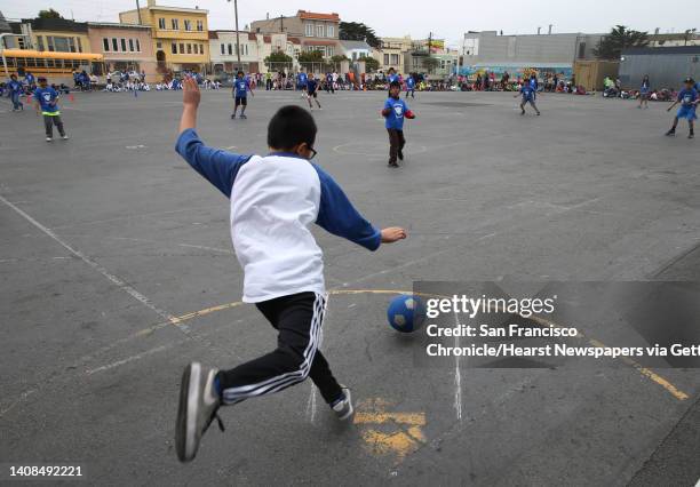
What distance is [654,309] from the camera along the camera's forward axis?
4789 mm

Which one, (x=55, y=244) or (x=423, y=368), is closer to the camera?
(x=423, y=368)

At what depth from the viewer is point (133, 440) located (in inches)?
122

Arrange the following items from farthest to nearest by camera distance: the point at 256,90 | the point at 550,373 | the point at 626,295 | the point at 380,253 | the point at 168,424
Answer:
the point at 256,90
the point at 380,253
the point at 626,295
the point at 550,373
the point at 168,424

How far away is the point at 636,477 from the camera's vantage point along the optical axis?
2.78 metres

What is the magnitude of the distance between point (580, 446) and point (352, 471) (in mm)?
1375

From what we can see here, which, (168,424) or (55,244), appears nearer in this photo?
(168,424)

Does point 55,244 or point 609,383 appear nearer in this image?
point 609,383

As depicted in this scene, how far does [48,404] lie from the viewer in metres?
3.44

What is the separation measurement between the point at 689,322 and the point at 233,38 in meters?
80.2

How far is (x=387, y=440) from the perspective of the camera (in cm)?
311

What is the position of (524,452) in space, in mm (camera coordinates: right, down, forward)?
(1026, 1227, 2996)

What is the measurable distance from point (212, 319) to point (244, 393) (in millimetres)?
2458

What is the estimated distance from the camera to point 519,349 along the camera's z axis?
13.7 feet

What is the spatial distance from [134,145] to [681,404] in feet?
49.3

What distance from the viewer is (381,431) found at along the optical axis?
3.19 metres

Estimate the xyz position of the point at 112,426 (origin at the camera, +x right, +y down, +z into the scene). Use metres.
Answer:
(-1.50, 1.16, 3.22)

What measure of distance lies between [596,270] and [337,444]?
13.0ft

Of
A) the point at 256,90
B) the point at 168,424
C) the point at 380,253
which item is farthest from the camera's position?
the point at 256,90

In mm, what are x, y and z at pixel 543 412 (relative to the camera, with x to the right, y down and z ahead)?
(1283, 1116, 3371)

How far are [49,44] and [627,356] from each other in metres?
70.5

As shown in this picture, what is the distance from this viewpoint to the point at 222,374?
7.63 feet

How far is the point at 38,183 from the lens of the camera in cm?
1028
